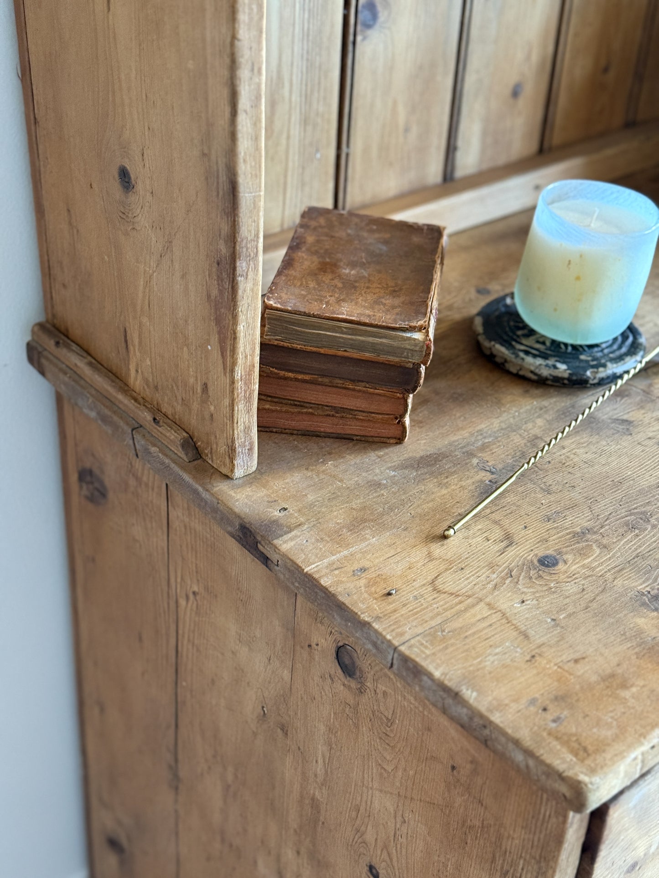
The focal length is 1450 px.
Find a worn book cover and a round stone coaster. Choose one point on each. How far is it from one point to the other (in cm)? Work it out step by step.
Worn book cover: pixel (357, 286), depth ≈ 91.0 cm
Round stone coaster: pixel (551, 353), depth ≈ 98.1 cm
Difference across the image ≈ 13.8 cm
Depth difference = 98.1 − 91.0 = 7.1 cm
Distance = √(difference across the image² + depth difference²) = √(13.8² + 7.1²) = 15.5 cm
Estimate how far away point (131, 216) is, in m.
0.864
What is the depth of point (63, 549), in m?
1.128
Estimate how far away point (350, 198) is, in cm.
110.9
